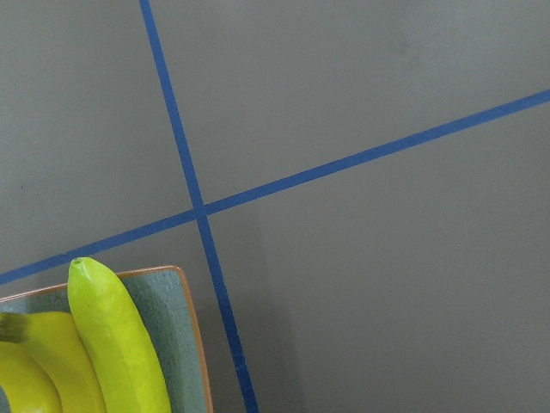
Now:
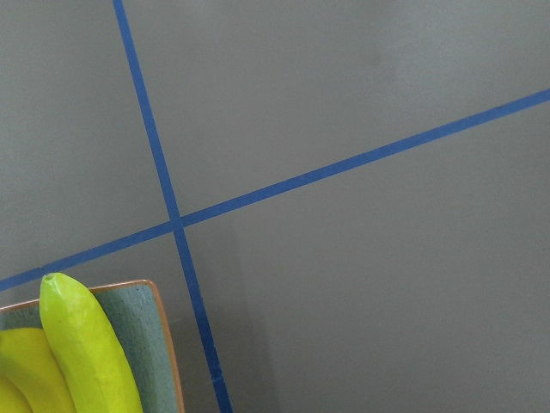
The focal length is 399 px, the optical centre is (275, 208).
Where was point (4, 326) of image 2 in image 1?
[30, 310]
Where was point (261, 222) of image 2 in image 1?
[285, 211]
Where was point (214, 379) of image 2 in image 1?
[237, 367]
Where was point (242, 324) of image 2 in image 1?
[266, 313]
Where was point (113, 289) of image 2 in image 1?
[140, 275]
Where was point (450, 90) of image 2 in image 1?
[479, 79]
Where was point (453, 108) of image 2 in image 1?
[482, 98]
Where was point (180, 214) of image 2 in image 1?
[204, 202]
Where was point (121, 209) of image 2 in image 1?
[145, 196]
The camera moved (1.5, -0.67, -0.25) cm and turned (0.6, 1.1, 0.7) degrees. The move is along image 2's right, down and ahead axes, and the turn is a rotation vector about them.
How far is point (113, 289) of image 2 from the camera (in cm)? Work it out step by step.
Same point in image 1: (140, 275)
Lens distortion: small
With the camera's turn undone = (140, 275) rotated by (-0.6, -1.1, -0.7) degrees = (132, 281)
Disparity in x = 132 - 113 = 19 px
Pixels from centre = 132 - 275 = -143 px
Depth = (focal length * move right - pixels from centre * move ahead) / disparity = (399 * 1.5 - (-143) * (-0.25)) / 19 = (598.5 - 35.75) / 19 = 562.75 / 19 = 29.6 cm
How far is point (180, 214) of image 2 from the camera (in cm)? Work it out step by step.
Same point in image 1: (204, 202)
Lens distortion: small
With the camera's turn undone = (204, 202) rotated by (-0.6, -1.1, -0.7) degrees = (196, 207)
Disparity in x = 196 - 180 = 16 px
Pixels from centre = 196 - 275 = -79 px
Depth = (focal length * move right - pixels from centre * move ahead) / disparity = (399 * 1.5 - (-79) * (-0.25)) / 16 = (598.5 - 19.75) / 16 = 578.75 / 16 = 36.2 cm
